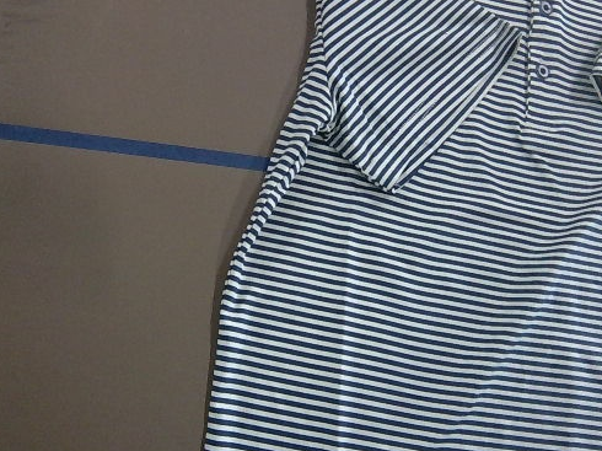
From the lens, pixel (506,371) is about 38.6 centimetres away.
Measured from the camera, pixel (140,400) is 33.1 centimetres away.
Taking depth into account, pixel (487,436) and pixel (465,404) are 2.6 centimetres apart.
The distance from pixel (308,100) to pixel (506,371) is 22.3 centimetres.
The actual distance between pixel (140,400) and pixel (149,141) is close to 16.1 centimetres.
